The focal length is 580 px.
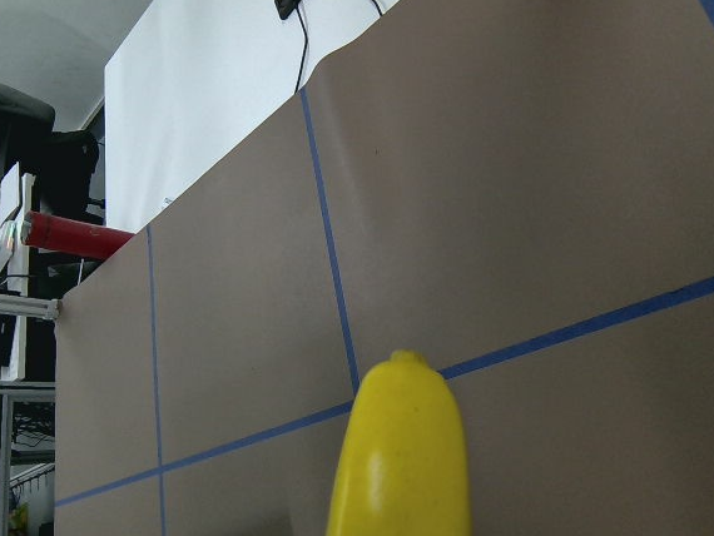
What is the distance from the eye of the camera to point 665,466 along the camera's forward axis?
15.19 inches

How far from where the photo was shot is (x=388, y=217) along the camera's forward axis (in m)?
0.592

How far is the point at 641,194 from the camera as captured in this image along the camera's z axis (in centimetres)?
42.5

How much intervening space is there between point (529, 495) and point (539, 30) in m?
0.386

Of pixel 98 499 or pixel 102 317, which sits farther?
pixel 102 317

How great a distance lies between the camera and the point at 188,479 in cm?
76.8

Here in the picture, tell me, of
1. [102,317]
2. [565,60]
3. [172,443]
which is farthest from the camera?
[102,317]

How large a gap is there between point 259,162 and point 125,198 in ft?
2.185

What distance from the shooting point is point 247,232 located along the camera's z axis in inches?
30.04

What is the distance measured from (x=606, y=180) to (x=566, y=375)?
150mm

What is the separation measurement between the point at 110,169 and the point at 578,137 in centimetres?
121.5

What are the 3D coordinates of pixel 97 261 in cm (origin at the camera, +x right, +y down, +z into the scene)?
(-54.9, -1.4, 120.8)

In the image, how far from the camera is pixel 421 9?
0.606 metres

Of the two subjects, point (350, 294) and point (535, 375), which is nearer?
point (535, 375)

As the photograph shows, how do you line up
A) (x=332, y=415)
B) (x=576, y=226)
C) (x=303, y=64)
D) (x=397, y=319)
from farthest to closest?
(x=303, y=64) → (x=332, y=415) → (x=397, y=319) → (x=576, y=226)

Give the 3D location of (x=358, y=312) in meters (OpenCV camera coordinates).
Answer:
(0.002, 0.046, 0.600)

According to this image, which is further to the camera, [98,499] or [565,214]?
[98,499]

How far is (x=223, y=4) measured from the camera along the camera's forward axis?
112.6 cm

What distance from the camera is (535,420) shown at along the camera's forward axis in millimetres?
452

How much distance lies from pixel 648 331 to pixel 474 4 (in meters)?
0.346

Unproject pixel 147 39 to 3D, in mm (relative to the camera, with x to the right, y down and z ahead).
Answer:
(-497, -542, 1363)

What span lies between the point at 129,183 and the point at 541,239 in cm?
107.9

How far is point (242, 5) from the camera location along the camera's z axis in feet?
3.529
